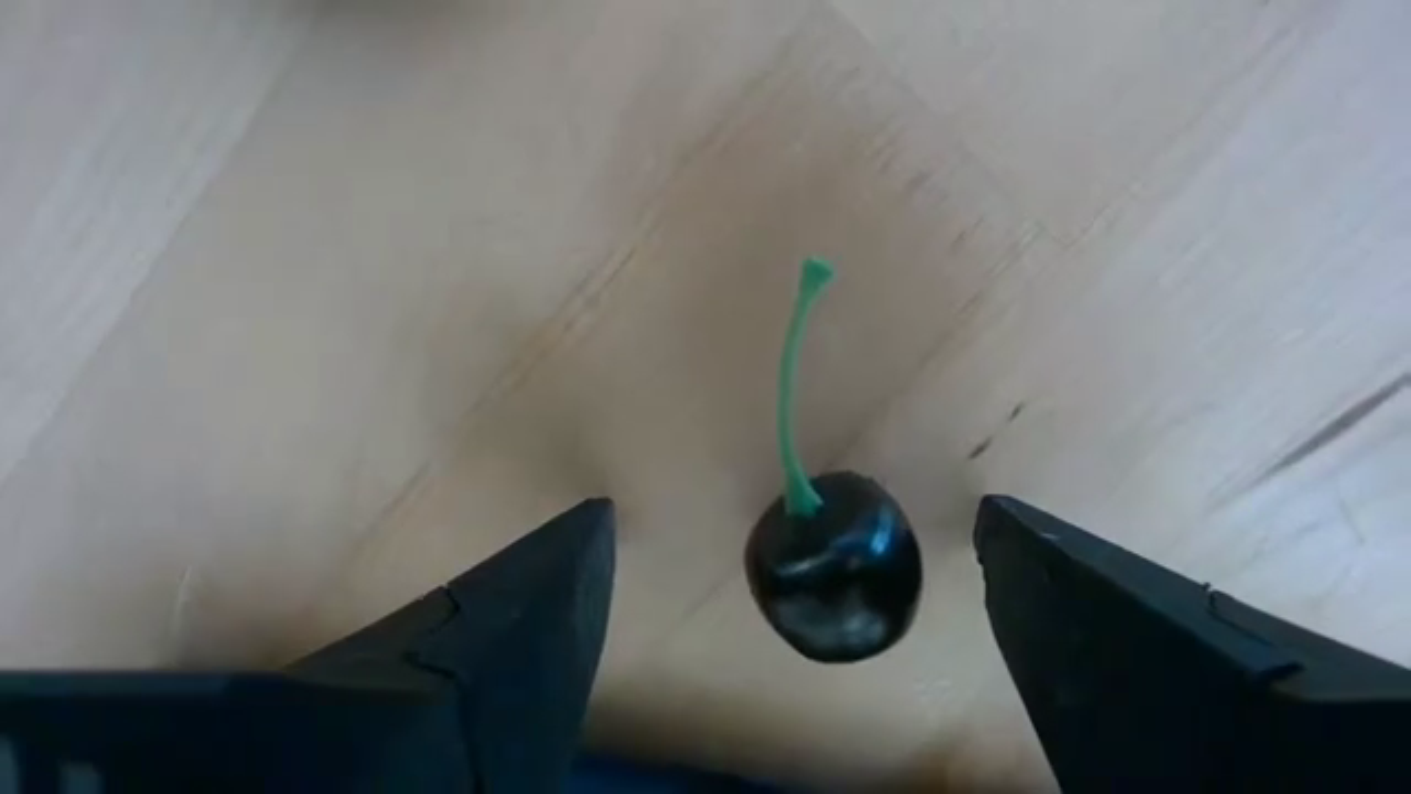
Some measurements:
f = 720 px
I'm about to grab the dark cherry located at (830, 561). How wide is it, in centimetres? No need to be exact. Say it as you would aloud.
two centimetres
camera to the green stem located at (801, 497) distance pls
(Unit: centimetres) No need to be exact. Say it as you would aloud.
ten centimetres
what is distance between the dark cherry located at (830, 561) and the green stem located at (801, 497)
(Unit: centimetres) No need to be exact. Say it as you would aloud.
one centimetre
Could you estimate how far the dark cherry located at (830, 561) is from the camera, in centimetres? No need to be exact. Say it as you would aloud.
nine centimetres
